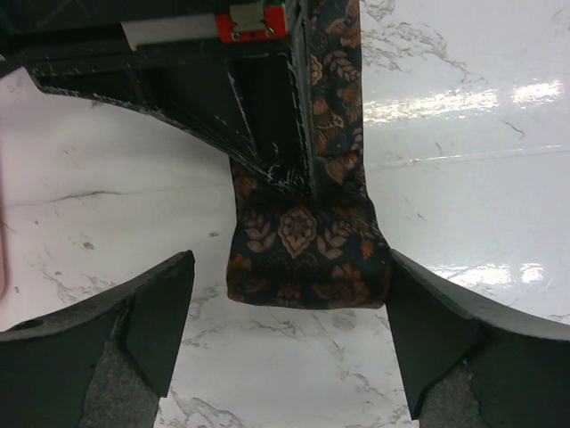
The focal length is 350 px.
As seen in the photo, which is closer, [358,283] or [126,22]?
[126,22]

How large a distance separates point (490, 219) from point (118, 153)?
205 millimetres

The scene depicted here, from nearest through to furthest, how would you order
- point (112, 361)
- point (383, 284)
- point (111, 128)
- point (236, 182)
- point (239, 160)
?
point (112, 361) < point (383, 284) < point (239, 160) < point (236, 182) < point (111, 128)

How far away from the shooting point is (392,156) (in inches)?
7.03

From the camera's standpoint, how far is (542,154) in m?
0.17

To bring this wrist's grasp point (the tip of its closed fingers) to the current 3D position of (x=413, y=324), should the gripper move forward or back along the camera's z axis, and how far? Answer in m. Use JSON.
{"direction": "back", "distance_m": 0.038}

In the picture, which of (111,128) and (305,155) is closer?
(305,155)

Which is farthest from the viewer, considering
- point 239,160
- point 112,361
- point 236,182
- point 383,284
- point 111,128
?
point 111,128

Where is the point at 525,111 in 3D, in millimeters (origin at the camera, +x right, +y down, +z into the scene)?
(114, -50, 168)

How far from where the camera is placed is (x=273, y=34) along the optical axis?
0.323 feet

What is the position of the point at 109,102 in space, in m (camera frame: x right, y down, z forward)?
(-0.069, -0.043, 0.132)

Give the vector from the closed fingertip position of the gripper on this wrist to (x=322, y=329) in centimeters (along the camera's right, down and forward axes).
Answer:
(1.9, 4.3, 4.1)

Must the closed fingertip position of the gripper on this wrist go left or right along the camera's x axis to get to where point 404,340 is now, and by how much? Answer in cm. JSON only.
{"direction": "right", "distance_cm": 4.1}

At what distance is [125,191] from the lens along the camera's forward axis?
0.20 m

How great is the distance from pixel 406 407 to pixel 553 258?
108mm

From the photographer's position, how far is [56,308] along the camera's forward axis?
0.21 metres

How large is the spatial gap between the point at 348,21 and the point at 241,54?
0.294ft

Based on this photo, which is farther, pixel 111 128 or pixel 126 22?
pixel 111 128

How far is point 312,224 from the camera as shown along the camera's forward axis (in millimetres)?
142

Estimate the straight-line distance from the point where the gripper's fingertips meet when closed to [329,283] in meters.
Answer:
0.02

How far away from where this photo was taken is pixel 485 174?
173mm

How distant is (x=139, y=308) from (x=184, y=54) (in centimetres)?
7.5

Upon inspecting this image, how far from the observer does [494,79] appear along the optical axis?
0.554ft

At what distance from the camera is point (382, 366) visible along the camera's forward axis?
0.19 metres

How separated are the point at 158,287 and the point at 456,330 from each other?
8.6 cm

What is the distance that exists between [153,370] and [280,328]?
96 mm

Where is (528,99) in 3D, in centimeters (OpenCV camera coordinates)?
(11.5, -5.6, 16.7)
